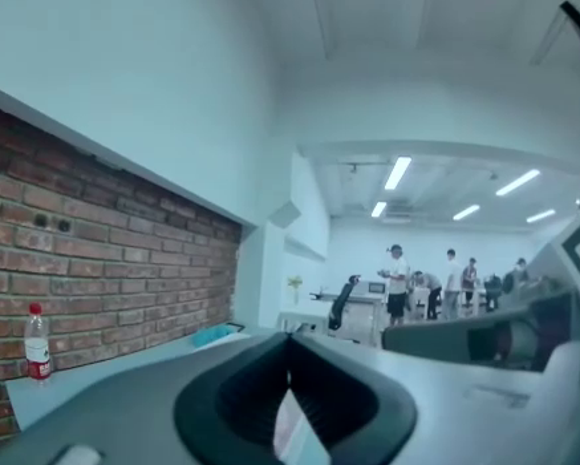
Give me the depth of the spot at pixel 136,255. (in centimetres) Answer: roughly 64.6 centimetres
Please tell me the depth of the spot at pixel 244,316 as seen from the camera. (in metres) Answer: roughly 1.308 metres
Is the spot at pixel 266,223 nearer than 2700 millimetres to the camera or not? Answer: yes
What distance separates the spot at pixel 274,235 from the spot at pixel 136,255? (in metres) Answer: roughly 1.007 metres
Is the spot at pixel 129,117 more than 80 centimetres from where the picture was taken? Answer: no
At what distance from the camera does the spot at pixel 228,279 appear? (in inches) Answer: roughly 50.9 inches
